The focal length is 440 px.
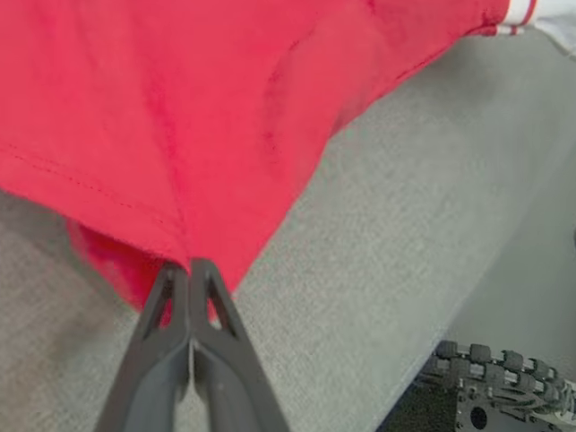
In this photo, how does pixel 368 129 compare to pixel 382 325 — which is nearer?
pixel 382 325

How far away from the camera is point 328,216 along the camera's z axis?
0.902 feet

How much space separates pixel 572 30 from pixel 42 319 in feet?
1.112

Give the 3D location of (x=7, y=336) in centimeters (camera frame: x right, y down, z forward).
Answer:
(-11.6, 5.0, 16.1)

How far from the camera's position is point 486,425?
53.5 cm

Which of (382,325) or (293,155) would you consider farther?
(382,325)

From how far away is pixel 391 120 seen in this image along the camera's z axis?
1.076 feet

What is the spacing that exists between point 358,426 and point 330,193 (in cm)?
13.4

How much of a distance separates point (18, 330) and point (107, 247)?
0.054 meters

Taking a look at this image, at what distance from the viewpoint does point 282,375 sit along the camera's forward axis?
22.7 cm

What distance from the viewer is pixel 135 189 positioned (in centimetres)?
17.5

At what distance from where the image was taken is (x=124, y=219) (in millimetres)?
161

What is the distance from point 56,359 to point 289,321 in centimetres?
12.1

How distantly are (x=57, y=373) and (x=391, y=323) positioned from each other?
0.630 ft

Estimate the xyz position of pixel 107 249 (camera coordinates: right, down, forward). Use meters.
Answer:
(-0.073, 0.013, 0.167)

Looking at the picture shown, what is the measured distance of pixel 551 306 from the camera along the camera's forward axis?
0.867 metres

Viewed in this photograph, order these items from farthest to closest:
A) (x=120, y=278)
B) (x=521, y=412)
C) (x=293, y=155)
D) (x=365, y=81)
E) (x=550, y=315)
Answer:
(x=550, y=315) → (x=521, y=412) → (x=365, y=81) → (x=293, y=155) → (x=120, y=278)

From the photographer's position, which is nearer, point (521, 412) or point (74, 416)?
point (74, 416)

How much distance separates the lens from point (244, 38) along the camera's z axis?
0.238 metres

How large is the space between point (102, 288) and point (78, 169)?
0.184ft

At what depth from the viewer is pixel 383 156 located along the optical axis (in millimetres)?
314

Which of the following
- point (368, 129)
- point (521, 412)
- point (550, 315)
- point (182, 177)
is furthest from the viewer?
point (550, 315)

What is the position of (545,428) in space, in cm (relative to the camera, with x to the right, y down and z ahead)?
(31.1, 26.0, 57.8)
